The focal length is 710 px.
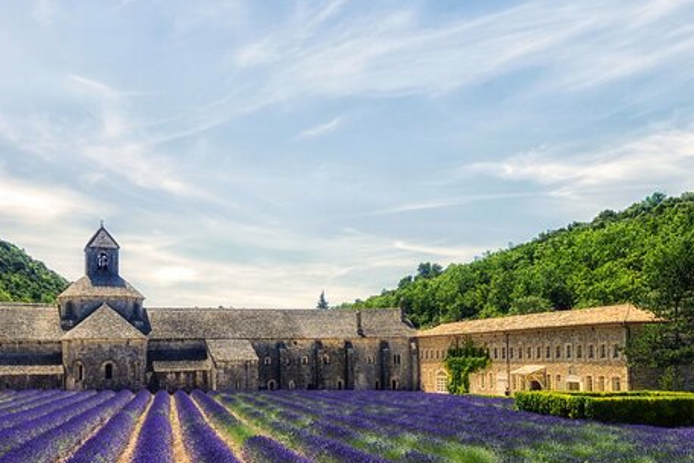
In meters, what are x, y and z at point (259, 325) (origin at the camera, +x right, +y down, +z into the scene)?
(-6.79, 7.27, 54.30)

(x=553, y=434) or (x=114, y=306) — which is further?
(x=114, y=306)

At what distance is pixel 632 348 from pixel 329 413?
15729mm

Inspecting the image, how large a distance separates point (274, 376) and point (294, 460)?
4156 cm

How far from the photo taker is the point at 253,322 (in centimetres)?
5448

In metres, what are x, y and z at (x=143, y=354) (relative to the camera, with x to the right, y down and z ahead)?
(-13.46, 8.12, 46.05)

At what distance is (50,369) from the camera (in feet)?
148

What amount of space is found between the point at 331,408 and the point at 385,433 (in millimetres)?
10570

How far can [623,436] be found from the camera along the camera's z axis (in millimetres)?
16395

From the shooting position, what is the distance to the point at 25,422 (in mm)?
19475

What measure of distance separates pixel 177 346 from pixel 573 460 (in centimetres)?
4150

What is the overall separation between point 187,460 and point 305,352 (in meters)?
39.5

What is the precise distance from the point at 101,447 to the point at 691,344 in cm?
2613

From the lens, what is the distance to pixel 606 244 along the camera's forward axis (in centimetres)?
7588

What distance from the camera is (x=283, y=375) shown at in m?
52.5

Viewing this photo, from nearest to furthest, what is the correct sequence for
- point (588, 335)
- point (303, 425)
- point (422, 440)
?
point (422, 440) → point (303, 425) → point (588, 335)

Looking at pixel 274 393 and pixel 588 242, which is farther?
pixel 588 242

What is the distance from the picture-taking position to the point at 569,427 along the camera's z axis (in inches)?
725

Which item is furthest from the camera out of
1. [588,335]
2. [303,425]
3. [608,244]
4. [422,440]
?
[608,244]

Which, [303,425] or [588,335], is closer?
[303,425]

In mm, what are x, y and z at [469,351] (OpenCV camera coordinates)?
(8325, 8153, 48133)

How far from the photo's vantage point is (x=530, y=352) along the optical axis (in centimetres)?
4128

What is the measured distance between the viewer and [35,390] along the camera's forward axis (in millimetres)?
41665
